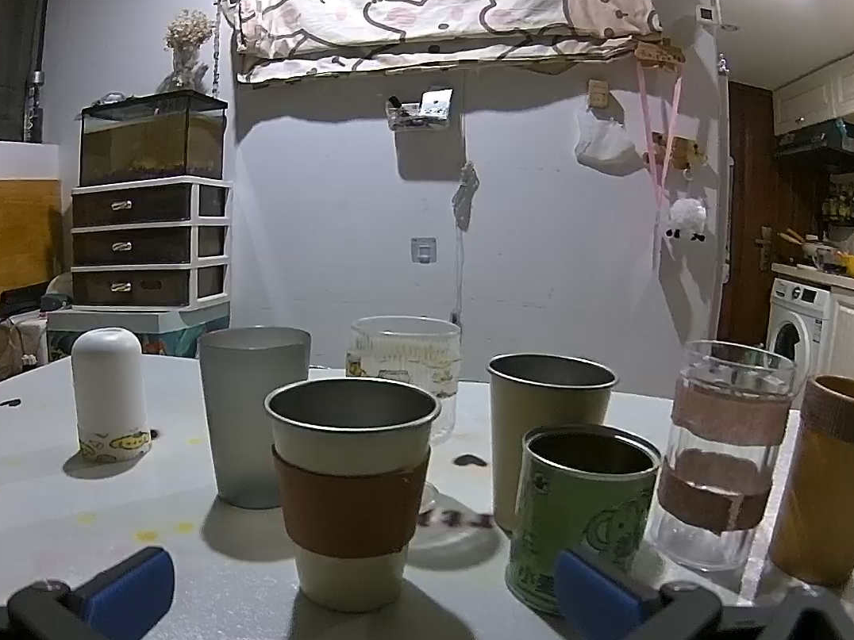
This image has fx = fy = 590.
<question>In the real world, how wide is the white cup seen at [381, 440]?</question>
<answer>around 2.6 inches</answer>
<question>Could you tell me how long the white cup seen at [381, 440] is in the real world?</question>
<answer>around 4.7 inches</answer>
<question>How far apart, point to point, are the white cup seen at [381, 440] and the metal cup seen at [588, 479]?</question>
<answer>around 3.9 inches</answer>
